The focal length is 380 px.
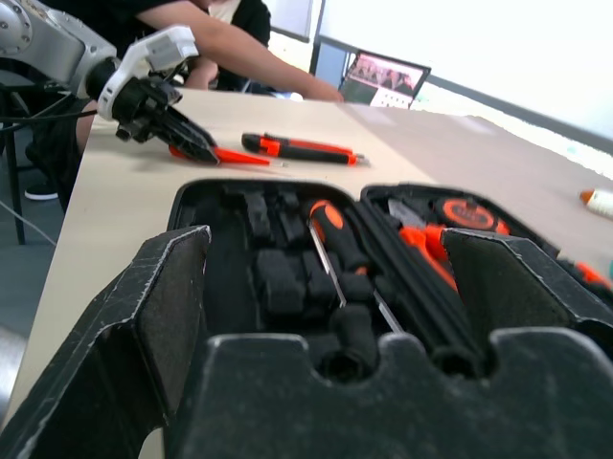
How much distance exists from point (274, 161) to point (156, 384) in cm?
37.7

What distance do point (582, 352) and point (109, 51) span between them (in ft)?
1.400

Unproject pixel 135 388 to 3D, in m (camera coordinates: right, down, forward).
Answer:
(-0.027, 0.027, 0.061)

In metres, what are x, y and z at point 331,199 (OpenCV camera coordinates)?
(0.025, -0.021, 0.315)

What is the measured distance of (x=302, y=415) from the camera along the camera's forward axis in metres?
0.041

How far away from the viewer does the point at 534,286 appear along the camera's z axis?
65 mm

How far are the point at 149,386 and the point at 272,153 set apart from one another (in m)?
0.384

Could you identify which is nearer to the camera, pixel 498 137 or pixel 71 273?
pixel 71 273

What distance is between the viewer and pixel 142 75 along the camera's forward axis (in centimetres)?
34.6

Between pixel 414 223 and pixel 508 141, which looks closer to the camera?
pixel 414 223

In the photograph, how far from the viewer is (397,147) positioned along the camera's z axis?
55.2 centimetres

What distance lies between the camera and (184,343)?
76 millimetres

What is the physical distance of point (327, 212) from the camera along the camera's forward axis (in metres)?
0.285

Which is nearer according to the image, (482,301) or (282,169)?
(482,301)

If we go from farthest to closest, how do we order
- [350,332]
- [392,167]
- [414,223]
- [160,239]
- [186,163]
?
[392,167] > [186,163] > [414,223] > [350,332] > [160,239]

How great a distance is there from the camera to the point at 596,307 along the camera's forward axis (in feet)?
0.192

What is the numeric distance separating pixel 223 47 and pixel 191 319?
30.82 inches

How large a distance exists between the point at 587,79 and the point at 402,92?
1.258 feet

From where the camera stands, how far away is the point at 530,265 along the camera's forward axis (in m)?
0.069

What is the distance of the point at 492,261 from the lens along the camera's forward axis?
0.259 ft

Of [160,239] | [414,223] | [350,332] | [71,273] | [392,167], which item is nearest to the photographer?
[160,239]

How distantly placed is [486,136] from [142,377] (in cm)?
76.5

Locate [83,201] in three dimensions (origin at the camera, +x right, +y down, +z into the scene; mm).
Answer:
(-170, -18, 295)
